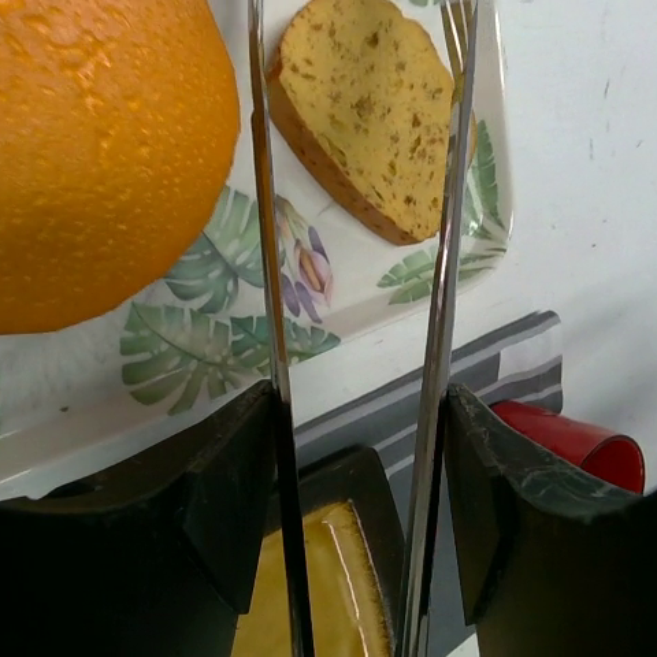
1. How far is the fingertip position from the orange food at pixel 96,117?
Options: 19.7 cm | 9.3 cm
9.3 cm
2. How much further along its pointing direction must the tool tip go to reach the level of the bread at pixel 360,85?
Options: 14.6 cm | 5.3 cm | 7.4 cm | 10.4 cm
14.6 cm
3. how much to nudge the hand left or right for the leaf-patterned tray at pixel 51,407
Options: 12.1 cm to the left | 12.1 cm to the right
12.1 cm to the left
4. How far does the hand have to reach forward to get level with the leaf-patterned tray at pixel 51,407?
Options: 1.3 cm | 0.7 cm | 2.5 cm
2.5 cm
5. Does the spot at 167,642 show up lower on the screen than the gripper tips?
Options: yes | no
yes
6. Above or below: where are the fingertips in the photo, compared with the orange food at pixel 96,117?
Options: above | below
below
